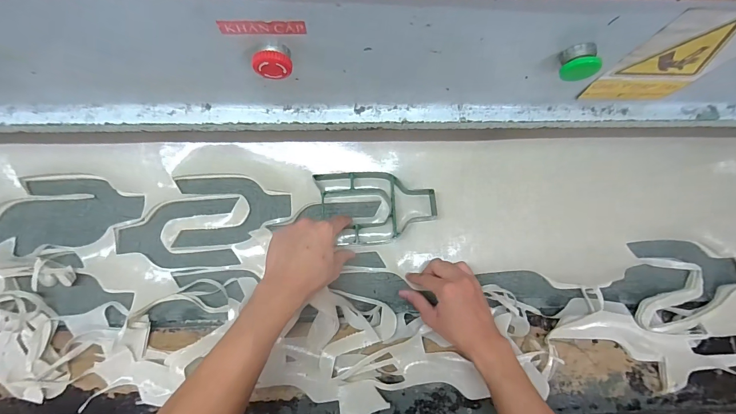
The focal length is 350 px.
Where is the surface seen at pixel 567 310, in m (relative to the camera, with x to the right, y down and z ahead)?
(0.305, 0.157, 0.535)

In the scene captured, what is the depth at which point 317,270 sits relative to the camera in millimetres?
418

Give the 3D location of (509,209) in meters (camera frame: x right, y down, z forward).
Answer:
(0.226, 0.004, 0.560)

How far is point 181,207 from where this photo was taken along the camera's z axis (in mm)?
544

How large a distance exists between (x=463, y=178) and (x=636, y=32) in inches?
10.68

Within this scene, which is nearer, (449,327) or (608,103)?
(449,327)

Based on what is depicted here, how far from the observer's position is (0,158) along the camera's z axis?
21.14 inches

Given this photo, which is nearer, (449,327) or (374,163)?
(449,327)

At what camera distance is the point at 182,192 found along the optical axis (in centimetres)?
54.7

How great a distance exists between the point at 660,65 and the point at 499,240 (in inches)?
11.44

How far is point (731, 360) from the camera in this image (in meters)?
0.540

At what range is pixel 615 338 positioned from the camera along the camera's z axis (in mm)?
530

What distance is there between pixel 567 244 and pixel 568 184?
0.325 ft

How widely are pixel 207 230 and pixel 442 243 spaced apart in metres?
0.363

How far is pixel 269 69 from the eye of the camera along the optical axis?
35.5cm

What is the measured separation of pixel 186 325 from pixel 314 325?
20.0 cm

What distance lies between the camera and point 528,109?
495 mm

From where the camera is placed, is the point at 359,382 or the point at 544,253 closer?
the point at 359,382

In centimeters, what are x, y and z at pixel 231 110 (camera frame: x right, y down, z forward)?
(-18.4, -13.1, 47.3)

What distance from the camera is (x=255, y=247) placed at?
0.528 m

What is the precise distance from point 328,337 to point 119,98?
426 millimetres
